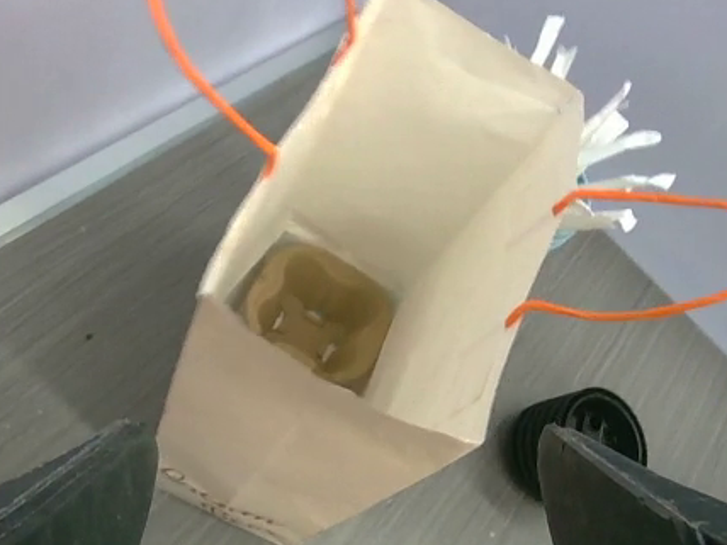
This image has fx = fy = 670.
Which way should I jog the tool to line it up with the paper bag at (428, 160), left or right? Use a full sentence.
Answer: To bring the tool in line with the paper bag at (428, 160), nudge it right.
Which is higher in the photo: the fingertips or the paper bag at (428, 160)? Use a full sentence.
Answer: In the photo, the paper bag at (428, 160) appears higher than the fingertips.
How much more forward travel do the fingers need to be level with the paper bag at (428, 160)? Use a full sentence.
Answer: Only counting the approach direction, the paper bag at (428, 160) is forward of the fingertip plane by 0.27m.
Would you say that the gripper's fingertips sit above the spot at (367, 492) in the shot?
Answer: Yes.
